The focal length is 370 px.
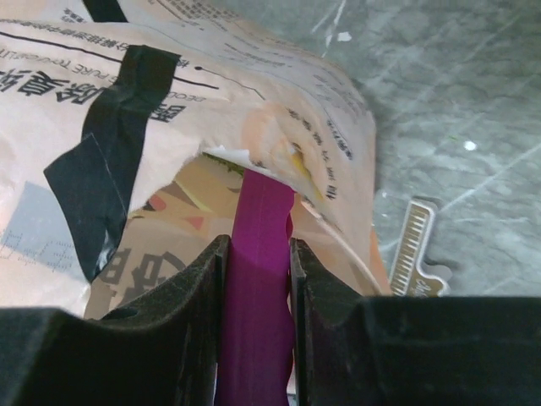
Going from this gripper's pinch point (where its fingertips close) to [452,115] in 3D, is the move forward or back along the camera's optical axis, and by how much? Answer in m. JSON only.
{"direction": "forward", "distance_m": 0.091}

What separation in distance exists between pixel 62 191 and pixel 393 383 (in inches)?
3.78

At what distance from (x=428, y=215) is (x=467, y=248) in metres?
0.041

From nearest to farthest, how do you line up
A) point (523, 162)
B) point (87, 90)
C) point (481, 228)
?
point (87, 90) → point (523, 162) → point (481, 228)

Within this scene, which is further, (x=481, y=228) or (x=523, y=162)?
(x=481, y=228)

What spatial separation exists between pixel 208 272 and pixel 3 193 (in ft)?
0.197

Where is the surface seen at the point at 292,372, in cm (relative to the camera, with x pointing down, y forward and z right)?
(4.7, 10.2, 0.6)

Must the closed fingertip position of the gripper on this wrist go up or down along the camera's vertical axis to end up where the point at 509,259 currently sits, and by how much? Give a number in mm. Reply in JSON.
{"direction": "down", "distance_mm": 24}

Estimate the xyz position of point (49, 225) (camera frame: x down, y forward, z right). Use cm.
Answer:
(0.6, 9.5, -5.7)

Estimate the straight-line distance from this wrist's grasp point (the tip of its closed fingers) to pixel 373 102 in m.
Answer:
0.158

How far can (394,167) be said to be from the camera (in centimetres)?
27.1

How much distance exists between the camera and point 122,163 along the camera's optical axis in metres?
0.102

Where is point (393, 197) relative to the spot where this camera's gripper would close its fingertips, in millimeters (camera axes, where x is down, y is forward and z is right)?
(-22, 132, 98)

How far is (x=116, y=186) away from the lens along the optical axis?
0.099 m

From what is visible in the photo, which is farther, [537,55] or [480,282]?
[480,282]

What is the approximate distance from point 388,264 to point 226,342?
0.236 m

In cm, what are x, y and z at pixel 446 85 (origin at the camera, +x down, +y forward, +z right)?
(-7.6, 23.5, 11.5)

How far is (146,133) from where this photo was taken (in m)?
0.107

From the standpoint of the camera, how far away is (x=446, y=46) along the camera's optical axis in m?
0.225

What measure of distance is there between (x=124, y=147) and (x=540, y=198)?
0.264 metres

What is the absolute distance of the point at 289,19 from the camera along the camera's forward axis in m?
0.252

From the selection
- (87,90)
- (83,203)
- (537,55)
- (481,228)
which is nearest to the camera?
(83,203)

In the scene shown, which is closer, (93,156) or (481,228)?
(93,156)

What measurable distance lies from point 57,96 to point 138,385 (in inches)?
3.80

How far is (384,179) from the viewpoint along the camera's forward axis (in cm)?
27.8

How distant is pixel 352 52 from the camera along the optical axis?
0.247 metres

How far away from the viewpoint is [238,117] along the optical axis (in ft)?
0.408
